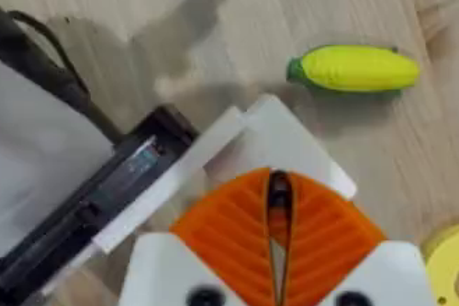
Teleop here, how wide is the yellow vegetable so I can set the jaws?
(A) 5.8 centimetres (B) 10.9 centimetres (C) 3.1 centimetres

(C)

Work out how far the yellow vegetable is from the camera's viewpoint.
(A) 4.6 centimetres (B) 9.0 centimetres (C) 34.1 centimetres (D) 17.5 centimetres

(C)

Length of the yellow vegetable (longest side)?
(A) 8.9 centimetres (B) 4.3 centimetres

(A)

